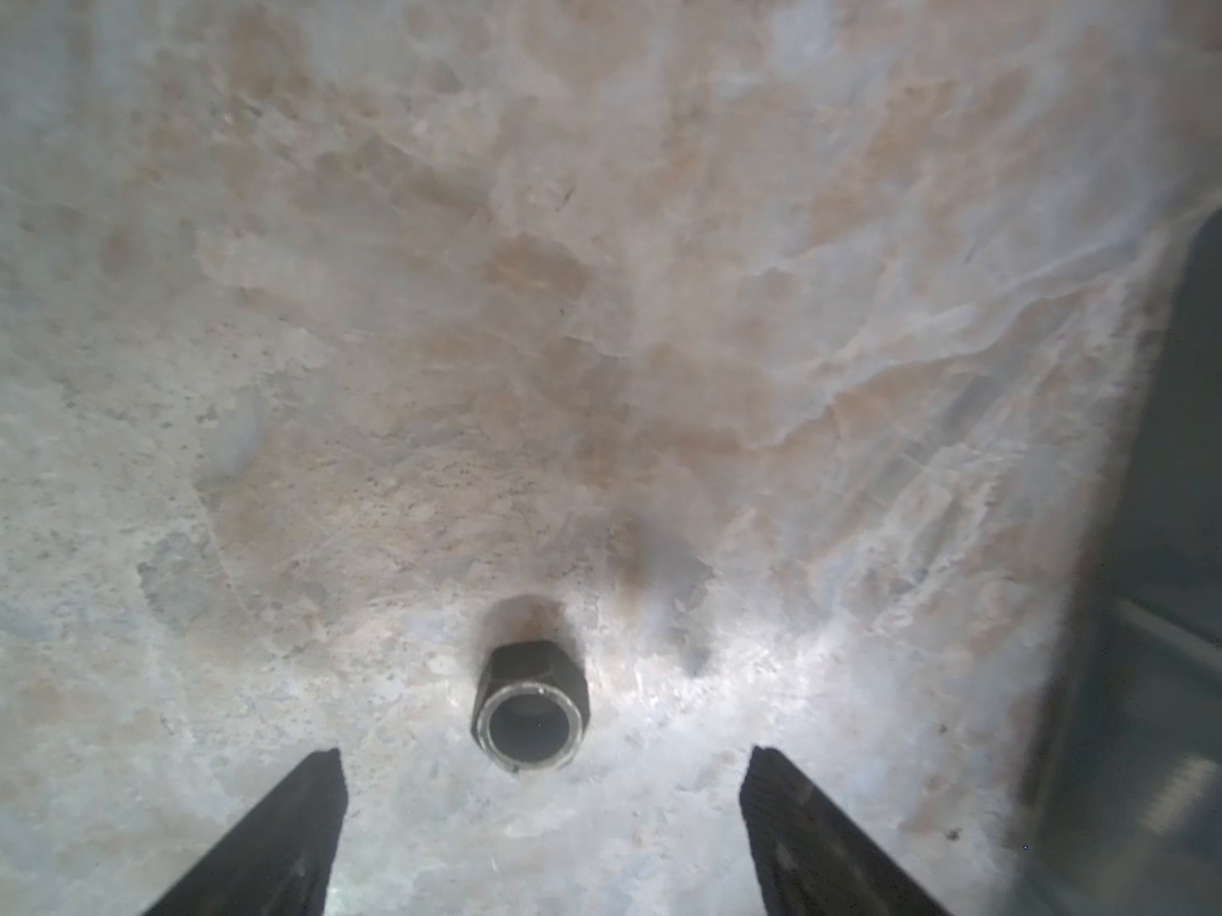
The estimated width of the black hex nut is 2 cm.
